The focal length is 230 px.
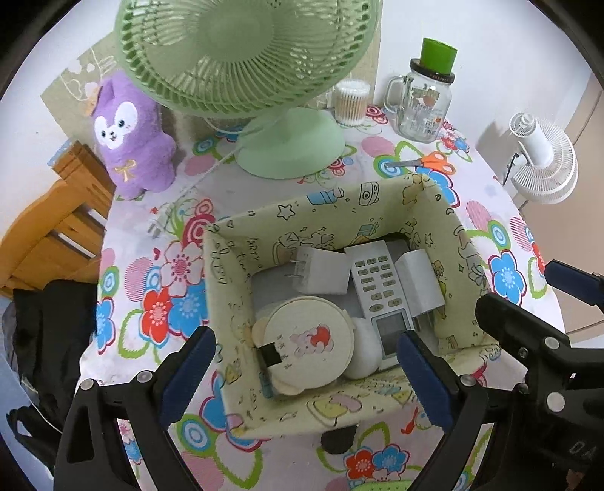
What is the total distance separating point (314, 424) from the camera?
10.9 centimetres

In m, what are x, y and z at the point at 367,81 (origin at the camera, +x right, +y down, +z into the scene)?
(0.122, -0.351, 0.332)

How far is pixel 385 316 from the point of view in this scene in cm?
19.7

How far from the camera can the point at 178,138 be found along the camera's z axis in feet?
1.131

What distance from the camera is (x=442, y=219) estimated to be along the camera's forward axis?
0.547 feet

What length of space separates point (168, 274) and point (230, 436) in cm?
20.6

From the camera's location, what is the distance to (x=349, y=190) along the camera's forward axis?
0.548 ft

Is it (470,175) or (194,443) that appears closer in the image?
(194,443)

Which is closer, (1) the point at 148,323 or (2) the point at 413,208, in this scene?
(2) the point at 413,208

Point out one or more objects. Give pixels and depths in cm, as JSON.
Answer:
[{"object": "white remote", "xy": [381, 291], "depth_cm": 20.6}, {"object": "green desk fan", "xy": [264, 76], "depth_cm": 13.6}, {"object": "cream patterned fabric box", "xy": [321, 212], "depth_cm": 17.5}]

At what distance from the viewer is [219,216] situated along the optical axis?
286 mm

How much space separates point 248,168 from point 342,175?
0.134m

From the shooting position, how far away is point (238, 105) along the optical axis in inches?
6.75

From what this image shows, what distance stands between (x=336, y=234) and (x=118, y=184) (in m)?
0.357

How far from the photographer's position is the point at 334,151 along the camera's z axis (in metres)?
0.311

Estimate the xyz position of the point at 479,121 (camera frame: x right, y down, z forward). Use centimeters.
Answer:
(52.3, -42.5, 44.4)

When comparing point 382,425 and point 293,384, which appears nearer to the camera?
point 293,384

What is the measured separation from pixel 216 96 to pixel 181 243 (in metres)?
0.191
